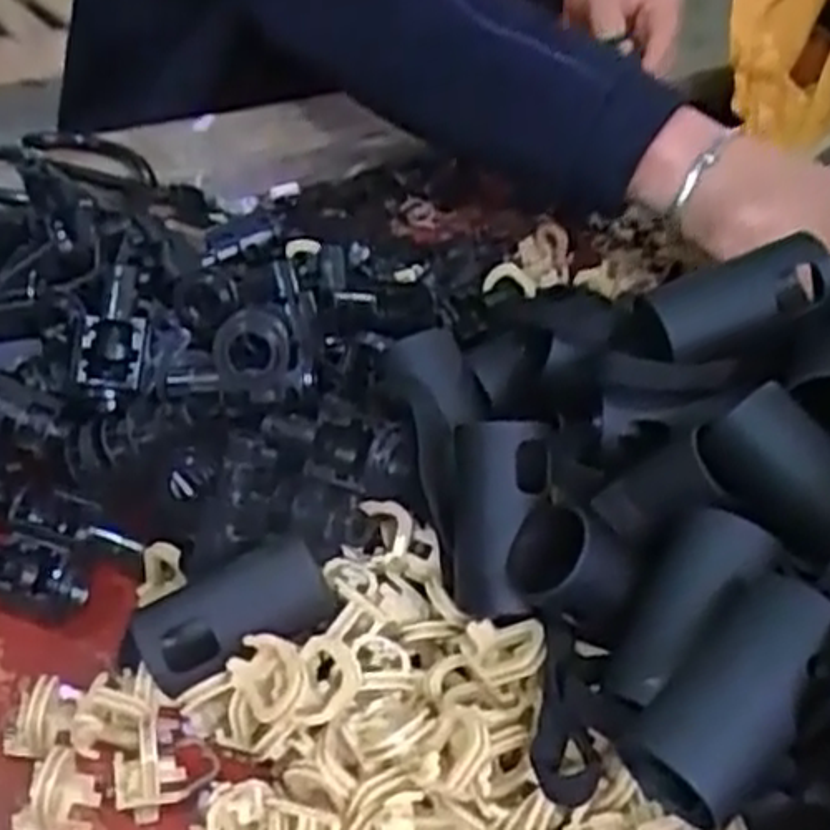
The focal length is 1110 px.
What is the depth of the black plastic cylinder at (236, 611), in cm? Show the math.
Opposite edges: (122, 664), (317, 563)
Physical span ≈ 7.0 cm
Span in pixels = √((317 − 122)² + (664 − 563)²) = 220 px
Distance from the camera = focal length × physical span ÷ span in pixels = 1110 × 7.0 ÷ 220 = 35.3 cm
